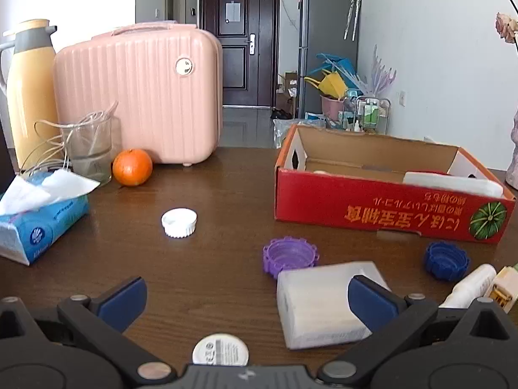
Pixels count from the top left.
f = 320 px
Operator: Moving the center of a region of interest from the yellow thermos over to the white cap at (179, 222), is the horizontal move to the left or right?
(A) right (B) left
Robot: (A) right
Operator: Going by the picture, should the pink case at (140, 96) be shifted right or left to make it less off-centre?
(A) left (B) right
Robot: (B) right
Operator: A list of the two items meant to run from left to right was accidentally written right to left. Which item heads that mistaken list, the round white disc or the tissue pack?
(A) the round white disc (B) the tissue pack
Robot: (A) the round white disc
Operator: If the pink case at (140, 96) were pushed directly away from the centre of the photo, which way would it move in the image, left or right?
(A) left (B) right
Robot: (A) left
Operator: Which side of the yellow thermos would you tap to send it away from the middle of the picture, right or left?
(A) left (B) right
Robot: (B) right
